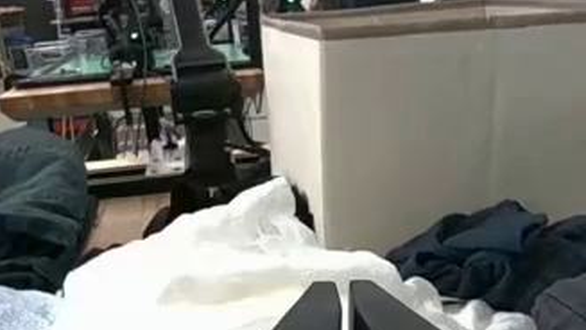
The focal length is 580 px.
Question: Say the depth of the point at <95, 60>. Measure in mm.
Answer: 2113 mm

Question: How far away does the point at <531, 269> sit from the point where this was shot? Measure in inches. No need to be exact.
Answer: 15 in

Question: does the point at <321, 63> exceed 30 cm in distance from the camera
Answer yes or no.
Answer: yes

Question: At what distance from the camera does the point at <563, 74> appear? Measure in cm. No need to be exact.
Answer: 46 cm

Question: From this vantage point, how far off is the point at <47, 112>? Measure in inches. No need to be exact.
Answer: 69 in

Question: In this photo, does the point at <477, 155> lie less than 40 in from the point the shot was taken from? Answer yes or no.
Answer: yes

